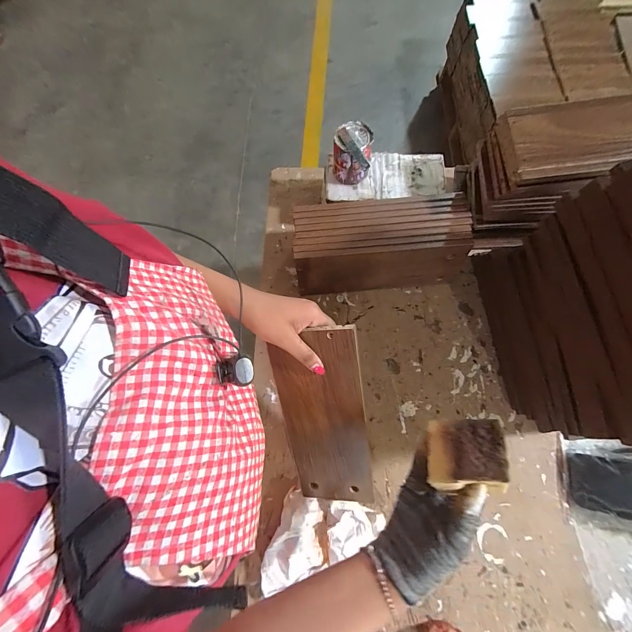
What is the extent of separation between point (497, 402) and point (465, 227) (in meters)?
0.316

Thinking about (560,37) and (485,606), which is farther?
(560,37)

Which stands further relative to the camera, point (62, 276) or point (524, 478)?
point (524, 478)

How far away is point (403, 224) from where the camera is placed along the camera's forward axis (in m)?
0.491

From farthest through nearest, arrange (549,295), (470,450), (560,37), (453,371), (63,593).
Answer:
(560,37), (453,371), (549,295), (470,450), (63,593)

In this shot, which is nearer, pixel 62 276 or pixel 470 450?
pixel 62 276

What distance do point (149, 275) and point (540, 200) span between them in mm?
557

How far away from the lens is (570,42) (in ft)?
4.490

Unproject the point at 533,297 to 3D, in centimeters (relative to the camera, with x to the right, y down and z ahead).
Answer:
(37.3, -3.3, 50.0)

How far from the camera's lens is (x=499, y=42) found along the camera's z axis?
153.9 centimetres

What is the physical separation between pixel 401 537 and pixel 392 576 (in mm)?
35

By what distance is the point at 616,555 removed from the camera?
46.2 cm

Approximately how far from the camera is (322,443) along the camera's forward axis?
1.408 feet

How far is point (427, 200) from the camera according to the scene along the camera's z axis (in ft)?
1.660

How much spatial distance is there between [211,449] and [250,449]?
4.7 centimetres

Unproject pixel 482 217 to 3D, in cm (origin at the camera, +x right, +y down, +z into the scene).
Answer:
(30.7, -18.3, 53.7)

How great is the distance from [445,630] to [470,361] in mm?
398

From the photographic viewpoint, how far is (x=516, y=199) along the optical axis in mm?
459

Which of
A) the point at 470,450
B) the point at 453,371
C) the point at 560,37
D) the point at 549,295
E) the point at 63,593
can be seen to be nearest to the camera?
the point at 63,593

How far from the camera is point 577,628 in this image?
0.440m

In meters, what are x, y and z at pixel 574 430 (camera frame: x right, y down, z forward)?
(0.358, 0.158, 0.407)

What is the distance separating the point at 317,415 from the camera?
1.337 ft

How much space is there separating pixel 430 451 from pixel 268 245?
48.2 centimetres
